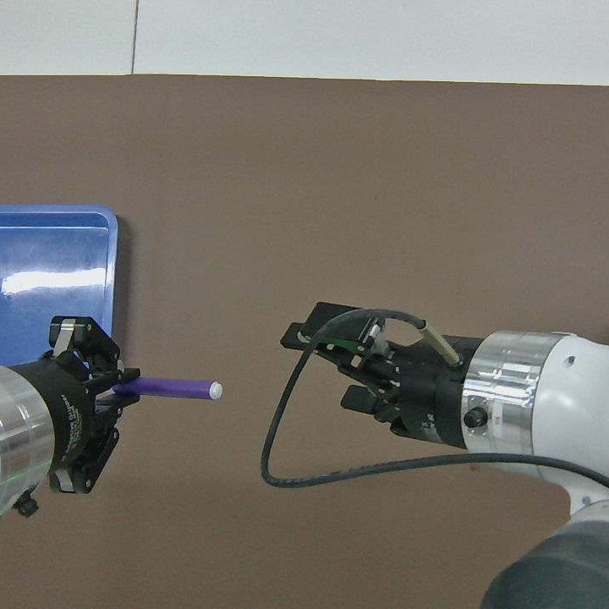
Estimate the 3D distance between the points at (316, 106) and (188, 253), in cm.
31.0
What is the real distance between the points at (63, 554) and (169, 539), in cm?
14.9
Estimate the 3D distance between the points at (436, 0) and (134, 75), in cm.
50.7
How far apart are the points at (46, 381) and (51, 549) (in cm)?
60.4
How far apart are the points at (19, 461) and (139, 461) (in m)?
0.58
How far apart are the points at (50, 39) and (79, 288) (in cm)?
41.7
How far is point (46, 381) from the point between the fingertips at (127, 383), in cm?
16.2
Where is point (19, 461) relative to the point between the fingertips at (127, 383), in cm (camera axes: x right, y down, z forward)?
3.6, 1.1, -21.7
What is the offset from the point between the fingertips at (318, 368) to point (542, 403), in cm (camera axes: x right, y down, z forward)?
14.3, 0.0, -17.7
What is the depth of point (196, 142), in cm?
92.3
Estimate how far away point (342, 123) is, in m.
0.93
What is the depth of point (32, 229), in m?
0.89
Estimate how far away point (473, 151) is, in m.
0.93
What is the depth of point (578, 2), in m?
0.96
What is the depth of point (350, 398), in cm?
52.3
